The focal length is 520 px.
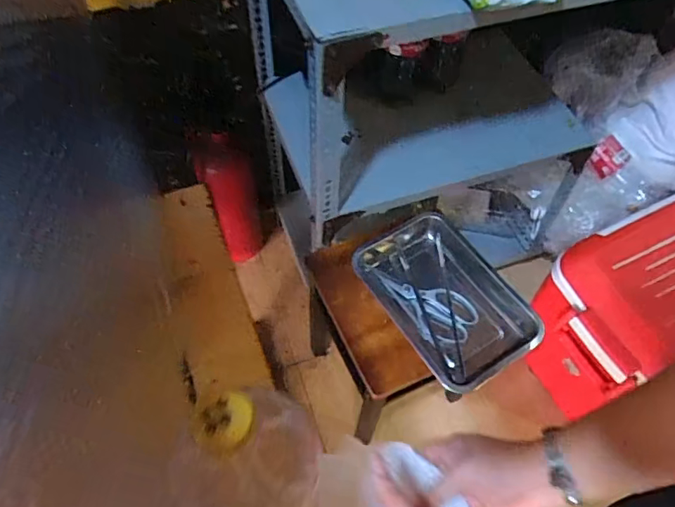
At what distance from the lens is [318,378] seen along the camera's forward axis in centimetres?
124.0

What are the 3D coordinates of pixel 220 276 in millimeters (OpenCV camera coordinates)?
(-147, 29, 647)

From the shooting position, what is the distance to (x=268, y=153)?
124.9cm

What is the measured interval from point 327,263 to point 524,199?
0.592m

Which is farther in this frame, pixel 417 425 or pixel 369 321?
pixel 417 425

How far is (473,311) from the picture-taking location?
914 mm

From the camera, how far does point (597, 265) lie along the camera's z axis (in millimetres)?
1018

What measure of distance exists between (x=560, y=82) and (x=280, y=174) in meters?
0.740

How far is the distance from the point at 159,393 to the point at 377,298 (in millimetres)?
449

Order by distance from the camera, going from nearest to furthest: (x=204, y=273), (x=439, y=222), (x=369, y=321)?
(x=204, y=273), (x=369, y=321), (x=439, y=222)

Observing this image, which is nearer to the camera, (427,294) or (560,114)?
(427,294)

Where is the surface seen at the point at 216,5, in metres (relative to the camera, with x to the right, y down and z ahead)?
(-0.222, -0.453, 0.944)

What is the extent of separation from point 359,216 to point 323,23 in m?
0.362

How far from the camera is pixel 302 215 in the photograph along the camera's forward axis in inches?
54.51

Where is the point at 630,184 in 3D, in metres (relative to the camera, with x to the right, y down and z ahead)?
(0.708, -0.168, 1.248)

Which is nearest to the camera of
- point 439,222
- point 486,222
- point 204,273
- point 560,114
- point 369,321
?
point 204,273

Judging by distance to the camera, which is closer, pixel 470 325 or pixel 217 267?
pixel 217 267

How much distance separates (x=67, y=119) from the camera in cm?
102.6

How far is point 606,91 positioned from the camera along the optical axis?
1.282 meters

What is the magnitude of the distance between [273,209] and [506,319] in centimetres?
68.8

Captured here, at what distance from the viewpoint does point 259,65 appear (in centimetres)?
107.1

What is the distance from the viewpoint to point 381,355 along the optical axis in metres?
0.860

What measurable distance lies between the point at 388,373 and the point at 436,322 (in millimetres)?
128
